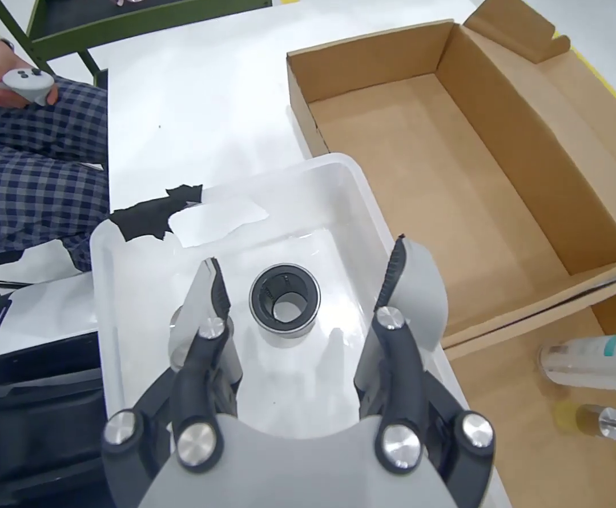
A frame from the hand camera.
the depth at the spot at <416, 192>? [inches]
Depth: 11.7 in.
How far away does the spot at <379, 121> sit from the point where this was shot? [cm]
It's about 33.2 cm away.
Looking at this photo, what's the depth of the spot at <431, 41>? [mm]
Roughly 316 mm from the viewpoint.
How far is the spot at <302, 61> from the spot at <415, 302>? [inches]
12.0 in
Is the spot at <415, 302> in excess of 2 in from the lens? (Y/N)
Y
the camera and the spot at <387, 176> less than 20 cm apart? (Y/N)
N
